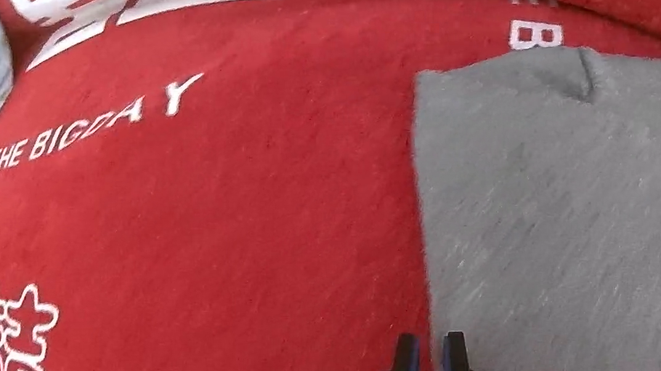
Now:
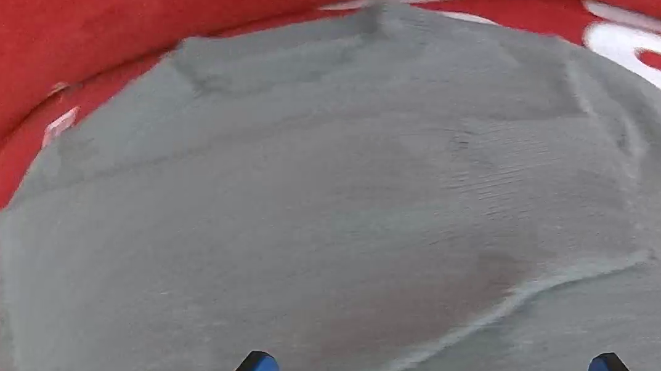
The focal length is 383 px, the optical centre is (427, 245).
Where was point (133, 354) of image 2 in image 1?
out of view
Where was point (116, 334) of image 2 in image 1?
out of view
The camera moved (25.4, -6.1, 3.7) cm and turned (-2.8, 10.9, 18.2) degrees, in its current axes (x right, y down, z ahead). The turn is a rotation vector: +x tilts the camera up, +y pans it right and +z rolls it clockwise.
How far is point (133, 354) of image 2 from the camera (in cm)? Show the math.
Same point in image 1: out of view, so can't triangulate
Depth ≈ 14.1 cm
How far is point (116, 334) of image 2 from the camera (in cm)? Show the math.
Same point in image 1: out of view, so can't triangulate
Depth ≈ 14.2 cm
